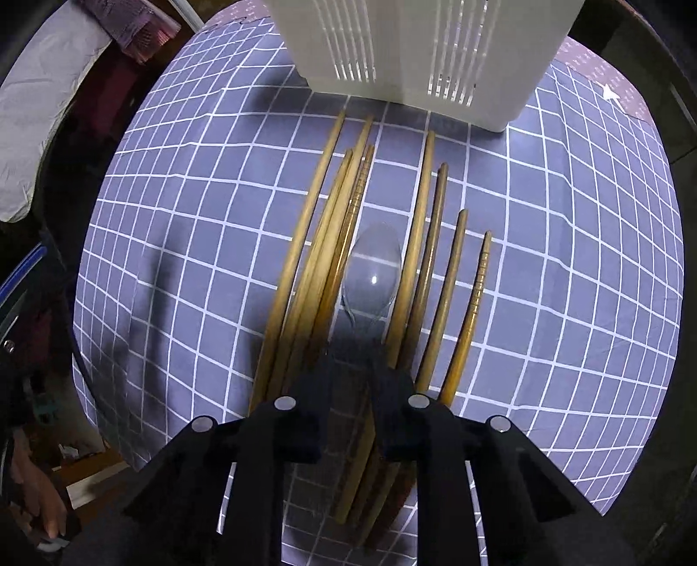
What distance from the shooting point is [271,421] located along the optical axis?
0.074m

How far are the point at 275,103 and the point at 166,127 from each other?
0.116m

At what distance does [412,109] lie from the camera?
133 millimetres

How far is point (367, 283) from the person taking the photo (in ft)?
0.435

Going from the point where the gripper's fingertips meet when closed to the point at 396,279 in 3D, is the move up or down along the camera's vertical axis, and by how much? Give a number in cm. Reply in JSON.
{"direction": "up", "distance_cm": 4.1}

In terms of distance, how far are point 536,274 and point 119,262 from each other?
29.8cm

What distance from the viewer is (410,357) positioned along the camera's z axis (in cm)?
12.6

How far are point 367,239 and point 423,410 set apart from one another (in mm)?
86

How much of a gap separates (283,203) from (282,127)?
0.183 feet

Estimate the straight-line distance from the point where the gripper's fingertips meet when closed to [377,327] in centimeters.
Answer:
2.2

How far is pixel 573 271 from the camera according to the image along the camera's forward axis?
0.114 metres

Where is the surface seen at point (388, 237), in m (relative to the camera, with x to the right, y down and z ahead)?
(0.021, -0.025, 0.132)

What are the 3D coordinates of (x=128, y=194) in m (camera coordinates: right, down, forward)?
(-0.195, -0.084, 0.171)

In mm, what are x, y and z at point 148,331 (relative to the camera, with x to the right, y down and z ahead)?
(-144, 32, 156)

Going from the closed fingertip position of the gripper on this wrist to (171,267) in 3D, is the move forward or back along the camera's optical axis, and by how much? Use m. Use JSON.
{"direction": "forward", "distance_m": 0.025}

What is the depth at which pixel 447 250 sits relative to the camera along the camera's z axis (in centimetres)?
12.7

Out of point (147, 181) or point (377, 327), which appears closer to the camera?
point (377, 327)

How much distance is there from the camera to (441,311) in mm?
125

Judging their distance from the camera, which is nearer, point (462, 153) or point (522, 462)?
point (522, 462)

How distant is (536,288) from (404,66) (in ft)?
0.436

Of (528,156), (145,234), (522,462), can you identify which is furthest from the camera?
(145,234)

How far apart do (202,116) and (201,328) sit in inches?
6.49

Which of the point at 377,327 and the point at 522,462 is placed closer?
the point at 522,462

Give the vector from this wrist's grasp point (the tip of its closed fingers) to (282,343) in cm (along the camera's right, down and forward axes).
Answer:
(-3.5, -0.7, 0.7)

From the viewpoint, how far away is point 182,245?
15.3 centimetres

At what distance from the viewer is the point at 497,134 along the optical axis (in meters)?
0.124

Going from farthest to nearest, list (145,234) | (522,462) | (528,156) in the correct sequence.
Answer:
1. (145,234)
2. (528,156)
3. (522,462)
